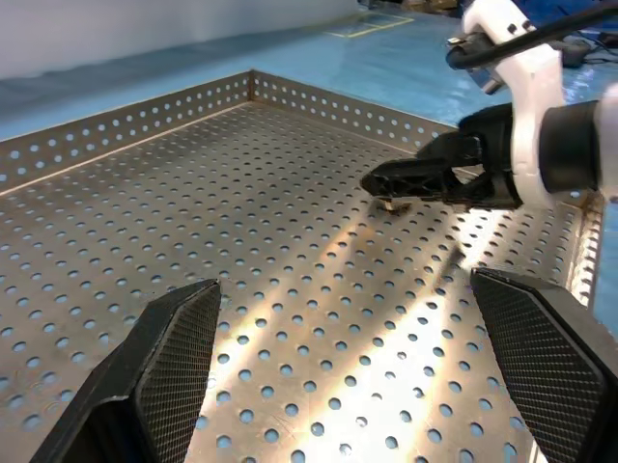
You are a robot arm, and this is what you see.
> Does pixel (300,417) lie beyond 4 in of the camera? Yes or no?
Yes
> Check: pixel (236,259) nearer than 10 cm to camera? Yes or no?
No
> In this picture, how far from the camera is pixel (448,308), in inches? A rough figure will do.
About 9 in
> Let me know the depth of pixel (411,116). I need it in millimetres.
About 369 mm
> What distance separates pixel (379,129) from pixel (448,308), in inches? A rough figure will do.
About 9 in
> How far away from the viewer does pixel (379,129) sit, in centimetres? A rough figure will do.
About 39 cm
